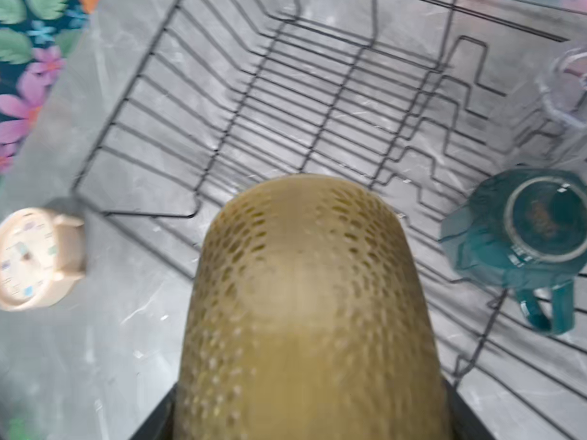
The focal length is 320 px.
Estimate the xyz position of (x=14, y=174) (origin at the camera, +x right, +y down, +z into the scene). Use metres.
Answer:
(-0.438, -0.068, 0.527)

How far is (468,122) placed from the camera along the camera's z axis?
0.331 metres

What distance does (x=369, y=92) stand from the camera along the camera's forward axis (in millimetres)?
368

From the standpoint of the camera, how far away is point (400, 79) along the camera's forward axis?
1.180ft

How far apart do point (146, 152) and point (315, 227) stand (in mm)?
441

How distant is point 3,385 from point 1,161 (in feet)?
1.146

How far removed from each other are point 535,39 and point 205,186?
1.330 ft

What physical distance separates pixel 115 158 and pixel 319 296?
0.489m

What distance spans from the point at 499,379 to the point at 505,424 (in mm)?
35

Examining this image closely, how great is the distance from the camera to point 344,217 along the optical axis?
0.079 metres

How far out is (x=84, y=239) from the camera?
0.462 m

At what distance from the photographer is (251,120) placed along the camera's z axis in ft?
1.332

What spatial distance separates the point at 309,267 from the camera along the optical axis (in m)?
0.070

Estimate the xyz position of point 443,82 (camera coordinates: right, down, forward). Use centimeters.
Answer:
(16.7, -14.3, 34.5)

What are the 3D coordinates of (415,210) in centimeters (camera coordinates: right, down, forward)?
(12.8, -1.0, 33.2)

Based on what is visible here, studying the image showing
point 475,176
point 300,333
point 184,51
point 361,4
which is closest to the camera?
point 300,333

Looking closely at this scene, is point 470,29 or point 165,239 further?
point 165,239

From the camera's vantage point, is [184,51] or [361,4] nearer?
[361,4]

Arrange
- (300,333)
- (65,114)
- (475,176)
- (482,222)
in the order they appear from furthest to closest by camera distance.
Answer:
(65,114)
(475,176)
(482,222)
(300,333)

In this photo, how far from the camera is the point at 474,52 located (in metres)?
0.341

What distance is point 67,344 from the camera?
0.444 metres

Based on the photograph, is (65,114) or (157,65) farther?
(65,114)

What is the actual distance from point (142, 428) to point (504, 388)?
329 millimetres
